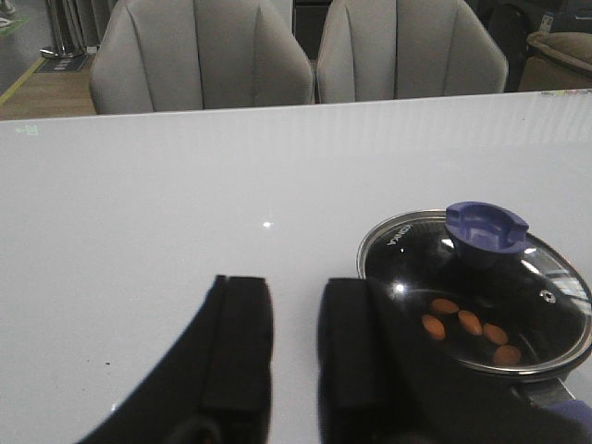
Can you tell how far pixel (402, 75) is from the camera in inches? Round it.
47 inches

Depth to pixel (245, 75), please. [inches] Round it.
43 inches

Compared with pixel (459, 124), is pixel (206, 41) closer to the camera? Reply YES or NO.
NO

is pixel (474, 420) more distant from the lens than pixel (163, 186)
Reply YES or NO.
NO

